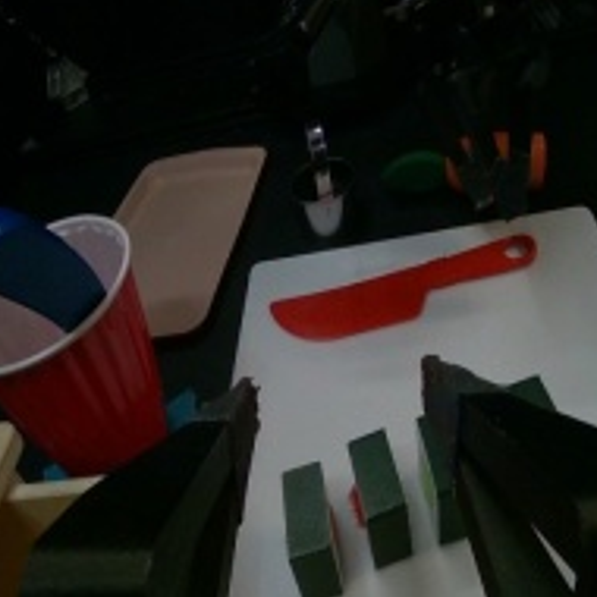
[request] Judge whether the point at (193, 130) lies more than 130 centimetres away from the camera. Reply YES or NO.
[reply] NO.
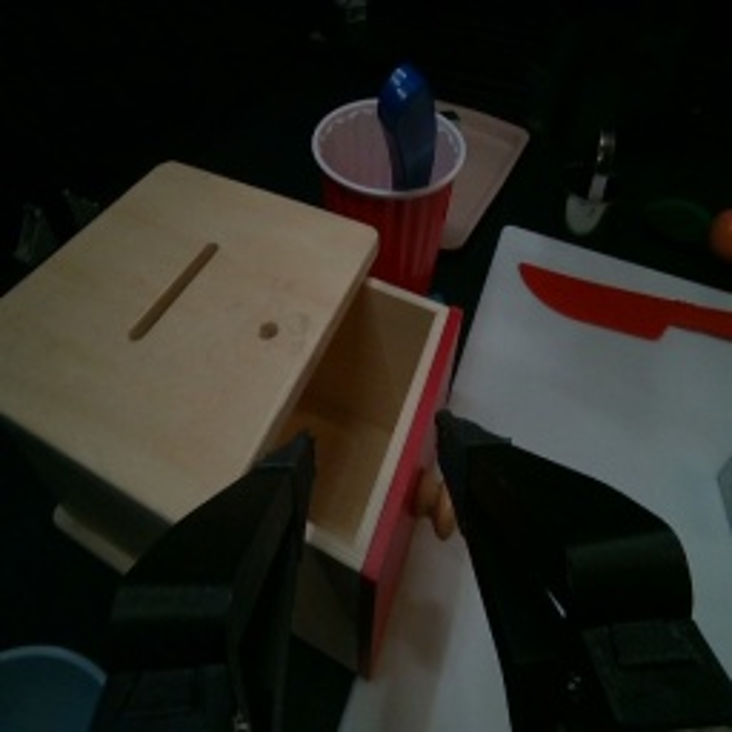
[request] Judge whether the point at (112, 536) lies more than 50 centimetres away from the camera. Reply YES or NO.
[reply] NO.
